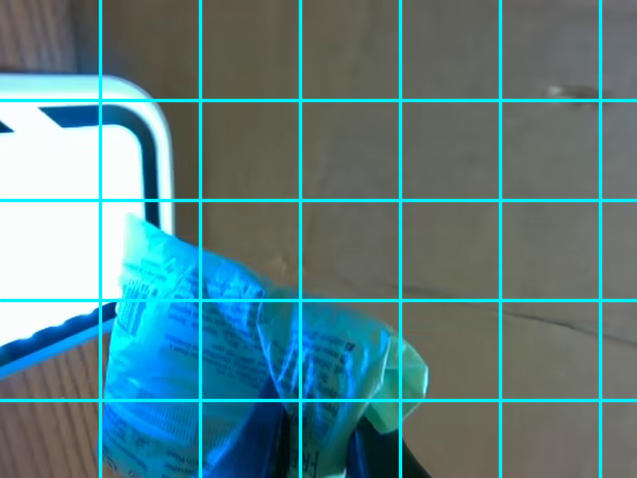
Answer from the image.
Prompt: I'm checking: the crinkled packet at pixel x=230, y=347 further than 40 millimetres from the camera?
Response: Yes.

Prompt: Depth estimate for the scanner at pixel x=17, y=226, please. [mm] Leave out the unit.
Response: 118

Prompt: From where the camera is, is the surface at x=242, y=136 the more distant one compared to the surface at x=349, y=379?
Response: Yes.

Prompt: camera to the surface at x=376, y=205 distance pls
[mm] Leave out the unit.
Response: 205

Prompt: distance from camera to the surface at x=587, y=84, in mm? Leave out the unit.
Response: 164

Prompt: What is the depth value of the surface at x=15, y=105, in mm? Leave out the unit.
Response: 109

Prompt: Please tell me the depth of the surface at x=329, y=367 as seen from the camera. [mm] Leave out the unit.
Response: 76

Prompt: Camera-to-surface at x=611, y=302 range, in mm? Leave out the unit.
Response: 188

